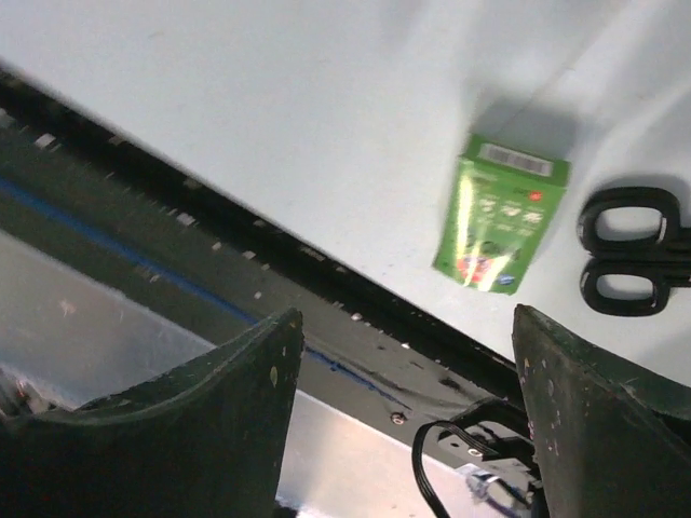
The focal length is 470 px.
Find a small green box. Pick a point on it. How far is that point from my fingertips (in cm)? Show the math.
Where the fingertips would meet: at (407, 314), depth: about 14.9 cm
Small green box: at (511, 182), depth: about 14.9 cm
Forward = object depth - fingertip depth = 14.9 - 14.9 = 0.0 cm
Right of the fingertips: about 3.3 cm
Down from the fingertips: about -4.2 cm
Distance = sqrt(forward^2 + right^2 + down^2) = sqrt(0.0^2 + 3.3^2 + (-4.2)^2) = 5.3 cm
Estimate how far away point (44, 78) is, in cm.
20.1
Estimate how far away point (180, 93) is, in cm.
18.5
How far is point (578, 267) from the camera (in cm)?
18.7
